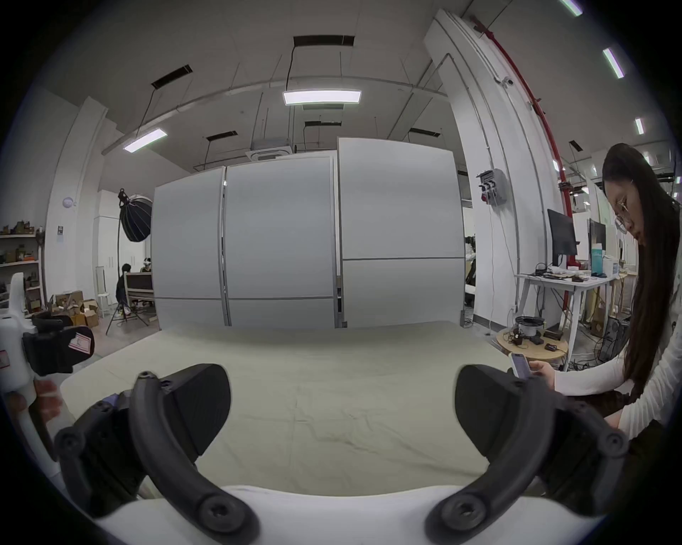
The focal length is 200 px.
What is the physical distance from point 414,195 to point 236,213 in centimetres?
156.9

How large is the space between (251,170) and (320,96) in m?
2.076

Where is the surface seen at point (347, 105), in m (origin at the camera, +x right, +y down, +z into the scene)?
(0.221, -5.070, 4.762)

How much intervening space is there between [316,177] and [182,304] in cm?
174.2

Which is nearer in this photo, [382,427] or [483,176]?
[382,427]

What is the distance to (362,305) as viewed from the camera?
1659 millimetres

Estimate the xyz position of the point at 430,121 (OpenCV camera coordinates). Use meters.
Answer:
(3.087, -5.211, 5.241)

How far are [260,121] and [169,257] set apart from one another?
5.908 m

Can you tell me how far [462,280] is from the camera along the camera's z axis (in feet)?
5.610

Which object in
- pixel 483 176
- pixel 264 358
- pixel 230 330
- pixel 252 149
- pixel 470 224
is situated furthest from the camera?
pixel 470 224

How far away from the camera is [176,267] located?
154.4 cm

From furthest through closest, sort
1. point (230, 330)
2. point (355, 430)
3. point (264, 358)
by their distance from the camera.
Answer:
point (230, 330), point (264, 358), point (355, 430)

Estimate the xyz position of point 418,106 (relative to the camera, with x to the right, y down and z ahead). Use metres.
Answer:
(2.066, -4.406, 3.875)

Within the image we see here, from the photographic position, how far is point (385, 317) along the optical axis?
1.678m

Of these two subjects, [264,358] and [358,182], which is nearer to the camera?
[264,358]

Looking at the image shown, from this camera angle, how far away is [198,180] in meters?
1.499

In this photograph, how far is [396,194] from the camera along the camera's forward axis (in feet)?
5.305

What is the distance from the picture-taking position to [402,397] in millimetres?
565

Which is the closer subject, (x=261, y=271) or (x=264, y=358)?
(x=264, y=358)

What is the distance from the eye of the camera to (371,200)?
1.608 meters

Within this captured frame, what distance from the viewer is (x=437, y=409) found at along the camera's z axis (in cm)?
47.8

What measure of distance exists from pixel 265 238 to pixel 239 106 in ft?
18.580

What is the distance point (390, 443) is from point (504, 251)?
2293 mm
